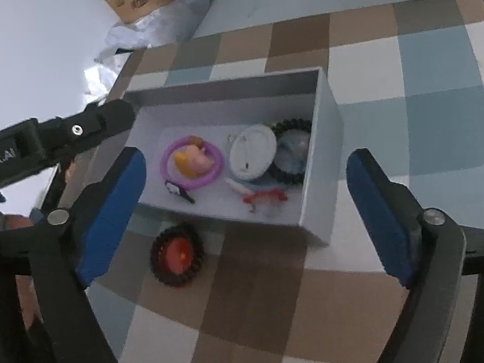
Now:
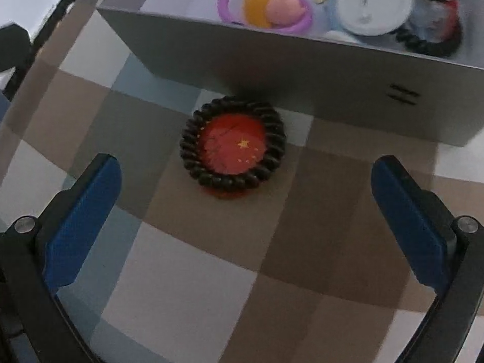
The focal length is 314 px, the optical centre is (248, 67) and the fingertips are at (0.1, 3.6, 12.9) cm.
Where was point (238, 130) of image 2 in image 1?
[179, 246]
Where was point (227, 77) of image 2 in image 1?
[172, 215]
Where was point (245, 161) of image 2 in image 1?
[184, 266]
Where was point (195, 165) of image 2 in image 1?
[158, 270]
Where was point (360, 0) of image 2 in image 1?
[242, 152]
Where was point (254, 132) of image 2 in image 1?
[188, 248]
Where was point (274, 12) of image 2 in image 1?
[193, 168]
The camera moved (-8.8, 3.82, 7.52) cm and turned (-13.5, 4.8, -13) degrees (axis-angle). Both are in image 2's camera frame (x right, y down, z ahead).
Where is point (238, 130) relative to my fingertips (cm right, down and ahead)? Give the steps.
Same point in image 1: (179, 246)
Lens distortion: too large to triangulate
Depth by eye ≈ 14.7 cm
Right of the camera = (x - centre x) · depth / focal length = (238 - 248) · 14.7 / 314 = -0.5 cm
Down from the camera = (y - centre y) · depth / focal length = (130 - 67) · 14.7 / 314 = 2.9 cm
From the fingertips = (right, down, depth) - fingertips = (-0.5, 2.9, 14.7) - (0.1, 3.6, 12.9) = (-0.6, -0.7, 1.8) cm
Between the fingers? no
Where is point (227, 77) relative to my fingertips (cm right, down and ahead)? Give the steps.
Same point in image 1: (172, 215)
Lens distortion: too large to triangulate
Depth by eye ≈ 14.7 cm
Right of the camera = (x - centre x) · depth / focal length = (227 - 248) · 14.7 / 314 = -1.0 cm
Down from the camera = (y - centre y) · depth / focal length = (77 - 67) · 14.7 / 314 = 0.5 cm
From the fingertips = (right, down, depth) - fingertips = (-1.0, 0.5, 14.7) - (0.1, 3.6, 12.9) = (-1.1, -3.1, 1.8) cm
Between the fingers? no
